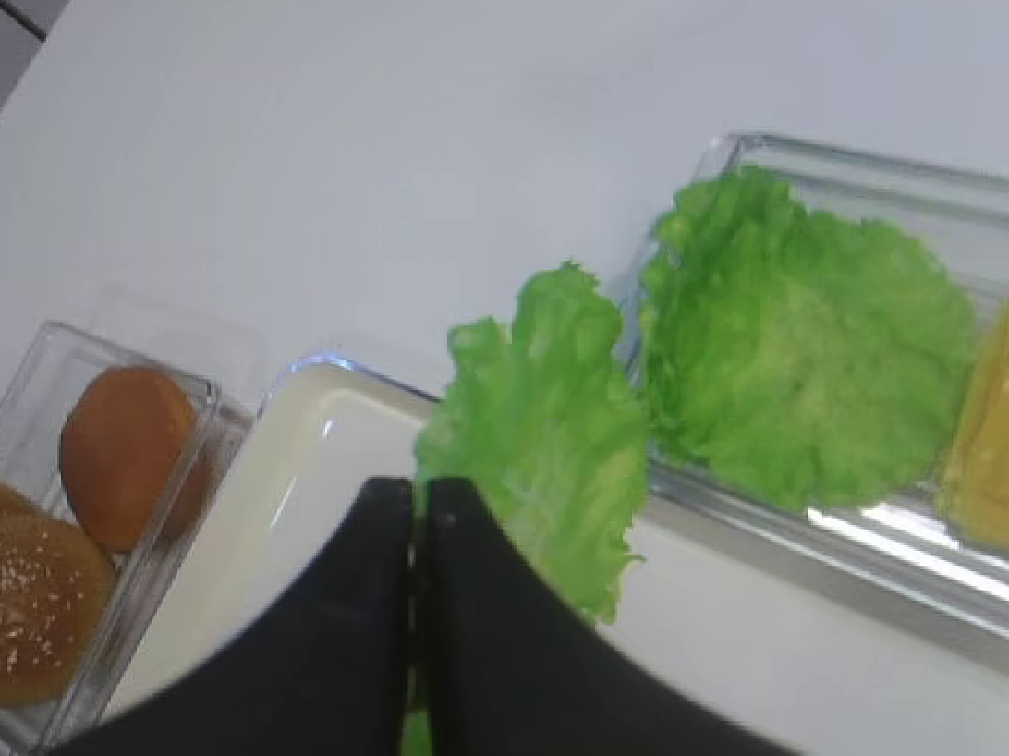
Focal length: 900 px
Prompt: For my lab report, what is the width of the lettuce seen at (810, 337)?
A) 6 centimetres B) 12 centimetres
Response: B) 12 centimetres

